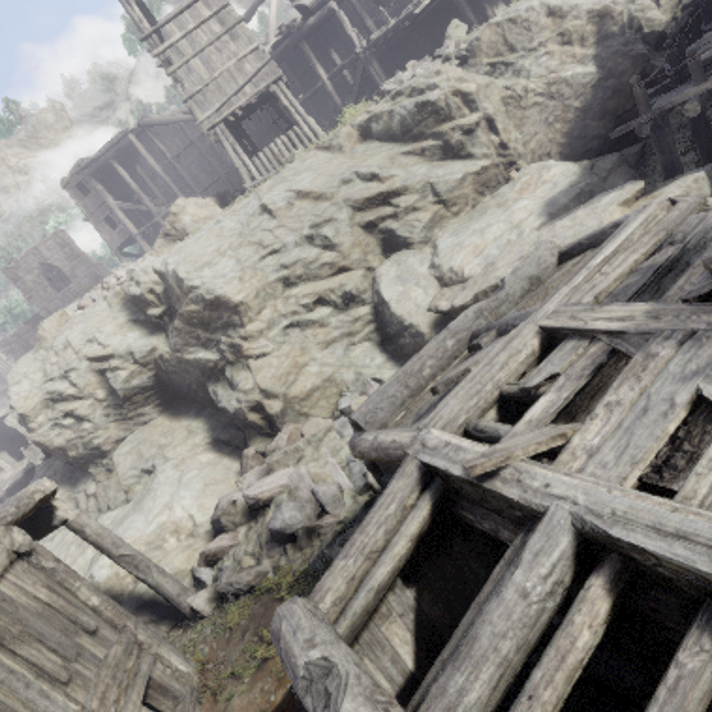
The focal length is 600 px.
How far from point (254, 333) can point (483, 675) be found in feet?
42.7

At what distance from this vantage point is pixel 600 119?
18603 millimetres

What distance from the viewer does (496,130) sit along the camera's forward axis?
1801cm

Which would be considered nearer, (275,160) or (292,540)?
(292,540)

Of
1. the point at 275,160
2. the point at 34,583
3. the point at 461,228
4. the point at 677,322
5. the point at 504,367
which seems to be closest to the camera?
the point at 677,322

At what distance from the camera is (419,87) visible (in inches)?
706

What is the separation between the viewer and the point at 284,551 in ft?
41.3

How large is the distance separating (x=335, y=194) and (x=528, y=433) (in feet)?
43.1

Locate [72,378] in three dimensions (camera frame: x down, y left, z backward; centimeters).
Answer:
(68, 862, -1917)

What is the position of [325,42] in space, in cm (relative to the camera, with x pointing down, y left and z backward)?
(-1553, 138, -2991)

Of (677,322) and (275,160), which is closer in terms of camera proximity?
(677,322)

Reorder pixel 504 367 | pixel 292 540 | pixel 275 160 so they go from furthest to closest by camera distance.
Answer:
pixel 275 160 > pixel 292 540 > pixel 504 367

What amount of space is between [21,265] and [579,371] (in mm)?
58464

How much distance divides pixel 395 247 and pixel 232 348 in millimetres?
5356

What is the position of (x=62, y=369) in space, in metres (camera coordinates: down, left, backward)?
(0.40, 9.04, -19.48)

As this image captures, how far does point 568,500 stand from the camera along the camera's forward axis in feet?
14.1

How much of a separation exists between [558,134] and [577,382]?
15.7 m

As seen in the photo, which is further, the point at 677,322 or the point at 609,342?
the point at 609,342

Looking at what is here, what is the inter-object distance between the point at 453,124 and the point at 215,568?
13578mm

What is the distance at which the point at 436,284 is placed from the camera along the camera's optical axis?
15.6 meters

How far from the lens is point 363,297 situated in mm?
16514

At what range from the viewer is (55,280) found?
6058 centimetres

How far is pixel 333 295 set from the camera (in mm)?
16609
